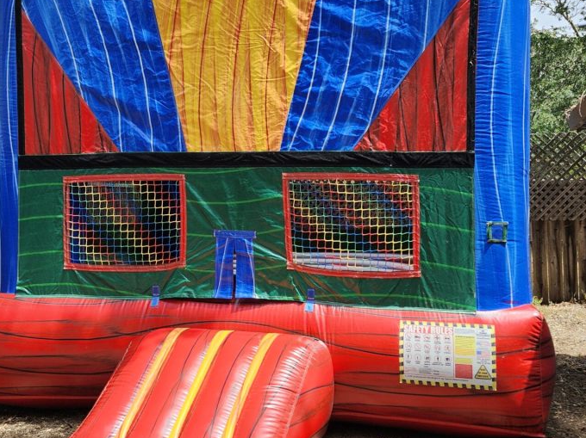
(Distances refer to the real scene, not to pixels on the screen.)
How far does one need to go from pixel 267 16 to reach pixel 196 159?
43.7 inches

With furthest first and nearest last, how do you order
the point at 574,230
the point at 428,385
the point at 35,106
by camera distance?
the point at 574,230
the point at 35,106
the point at 428,385

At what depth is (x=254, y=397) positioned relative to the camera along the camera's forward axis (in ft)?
13.1

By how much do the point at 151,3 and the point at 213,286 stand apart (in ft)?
6.83

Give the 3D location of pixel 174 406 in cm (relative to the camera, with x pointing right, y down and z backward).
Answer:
(-67, 106, -403)

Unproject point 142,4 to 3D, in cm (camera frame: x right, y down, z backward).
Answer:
(-109, -155, -500)

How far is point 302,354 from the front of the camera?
14.1 feet

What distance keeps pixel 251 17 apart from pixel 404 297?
218 centimetres

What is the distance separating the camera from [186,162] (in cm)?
494

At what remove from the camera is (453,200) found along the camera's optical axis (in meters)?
4.58

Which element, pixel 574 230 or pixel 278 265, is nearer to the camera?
pixel 278 265

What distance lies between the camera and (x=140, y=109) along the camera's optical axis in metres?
5.04

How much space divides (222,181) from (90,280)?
1.25 metres

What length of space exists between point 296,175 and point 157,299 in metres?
1.33

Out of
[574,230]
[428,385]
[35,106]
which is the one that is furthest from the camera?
[574,230]

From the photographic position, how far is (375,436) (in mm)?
4680

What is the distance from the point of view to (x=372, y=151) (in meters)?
4.65

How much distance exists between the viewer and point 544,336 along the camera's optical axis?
4.41 meters

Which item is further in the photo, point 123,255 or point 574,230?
point 574,230

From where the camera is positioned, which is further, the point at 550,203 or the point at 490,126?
the point at 550,203

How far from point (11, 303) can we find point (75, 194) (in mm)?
920

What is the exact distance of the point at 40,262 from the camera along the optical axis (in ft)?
17.2

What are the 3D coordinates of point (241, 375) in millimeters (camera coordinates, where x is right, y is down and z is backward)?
(-299, 912, -4144)
